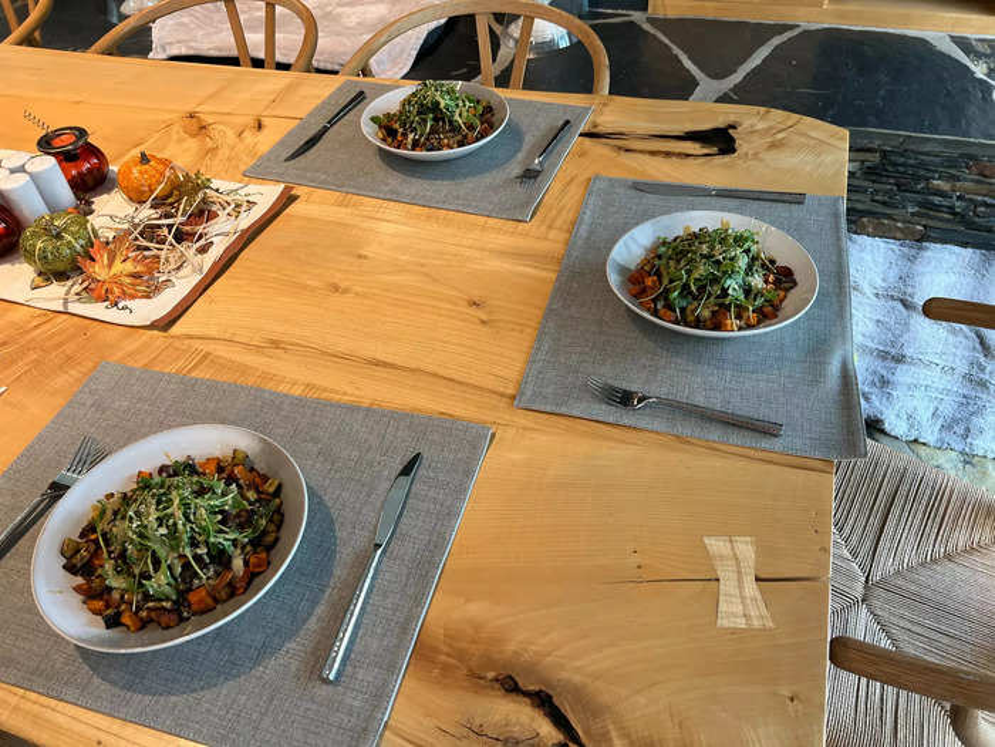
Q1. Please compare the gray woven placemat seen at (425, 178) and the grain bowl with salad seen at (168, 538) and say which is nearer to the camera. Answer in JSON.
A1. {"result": "grain bowl with salad"}

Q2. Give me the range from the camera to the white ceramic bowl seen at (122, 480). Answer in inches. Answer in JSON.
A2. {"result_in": 33.9}

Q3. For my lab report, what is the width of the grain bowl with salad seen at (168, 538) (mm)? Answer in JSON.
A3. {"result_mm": 228}

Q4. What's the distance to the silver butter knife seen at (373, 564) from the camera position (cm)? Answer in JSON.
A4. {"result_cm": 82.1}

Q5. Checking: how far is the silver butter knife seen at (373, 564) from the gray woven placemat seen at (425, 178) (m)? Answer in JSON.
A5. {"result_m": 0.570}

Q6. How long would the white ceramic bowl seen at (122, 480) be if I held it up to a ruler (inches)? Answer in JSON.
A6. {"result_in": 9.1}

